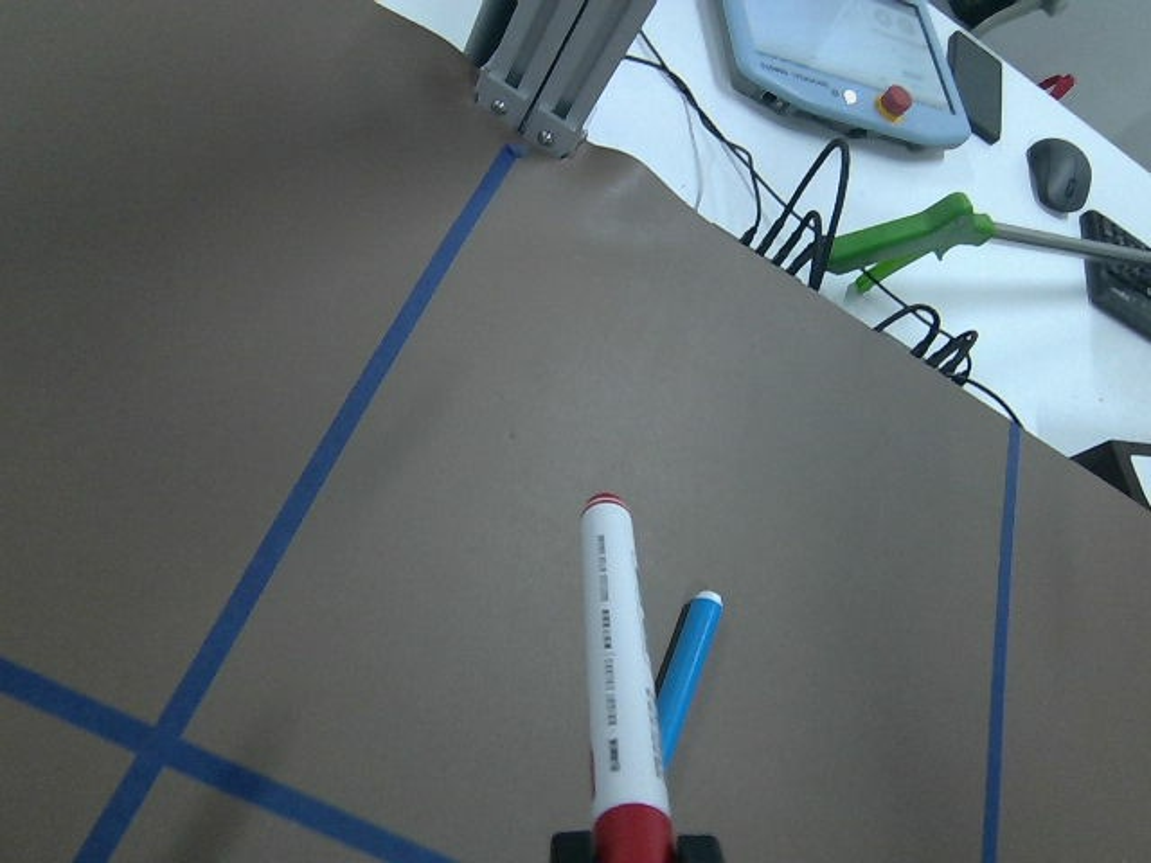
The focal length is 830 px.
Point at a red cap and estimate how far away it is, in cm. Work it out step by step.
Pixel: (633, 831)
Edge pixels: (594, 833), (671, 833)
Size in the image = 671 - 594 = 77 px
Actual size ≈ 1.3 cm
Depth = focal length * actual size / size in the image = 830 * 1.3 / 77 = 14.0 cm
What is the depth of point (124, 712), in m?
0.292
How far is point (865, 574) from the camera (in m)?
0.481
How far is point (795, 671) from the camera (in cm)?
42.7
